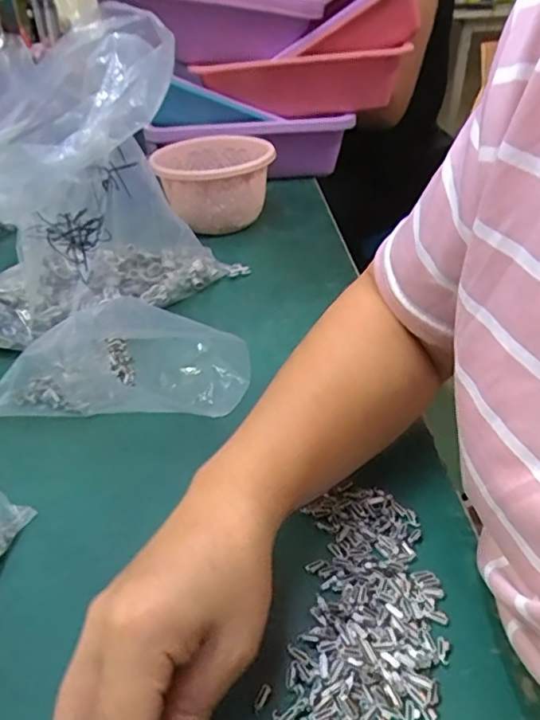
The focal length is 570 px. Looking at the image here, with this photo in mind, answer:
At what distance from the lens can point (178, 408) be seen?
1.355 feet

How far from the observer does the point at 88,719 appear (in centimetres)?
21.4

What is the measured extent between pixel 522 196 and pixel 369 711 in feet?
0.759

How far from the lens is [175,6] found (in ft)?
2.085

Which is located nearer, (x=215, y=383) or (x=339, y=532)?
(x=339, y=532)

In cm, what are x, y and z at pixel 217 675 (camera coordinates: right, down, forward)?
(-2.1, 12.6, 22.7)

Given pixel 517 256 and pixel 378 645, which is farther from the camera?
pixel 378 645

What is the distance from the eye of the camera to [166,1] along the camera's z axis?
62.4 centimetres

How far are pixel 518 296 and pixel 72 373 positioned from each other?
1.174ft

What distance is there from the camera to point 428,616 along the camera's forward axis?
290 mm

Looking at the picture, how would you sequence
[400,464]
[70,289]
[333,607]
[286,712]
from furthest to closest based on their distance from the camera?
1. [70,289]
2. [400,464]
3. [333,607]
4. [286,712]

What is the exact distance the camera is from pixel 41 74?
0.467 metres

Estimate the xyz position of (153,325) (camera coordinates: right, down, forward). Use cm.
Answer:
(-8.7, -2.6, 42.4)

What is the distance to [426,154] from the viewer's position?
1.146 m

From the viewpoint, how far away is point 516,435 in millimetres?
233

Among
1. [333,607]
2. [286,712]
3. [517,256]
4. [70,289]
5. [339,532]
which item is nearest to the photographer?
[517,256]

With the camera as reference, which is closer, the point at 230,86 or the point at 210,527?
the point at 210,527

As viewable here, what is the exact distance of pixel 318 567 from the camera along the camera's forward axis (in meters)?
0.318

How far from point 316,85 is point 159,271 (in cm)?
34.0

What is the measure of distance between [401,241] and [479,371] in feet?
0.343

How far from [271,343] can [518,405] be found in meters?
0.290

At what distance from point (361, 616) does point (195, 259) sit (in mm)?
394

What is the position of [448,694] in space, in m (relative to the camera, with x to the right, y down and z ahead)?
(0.082, 0.154, 0.261)
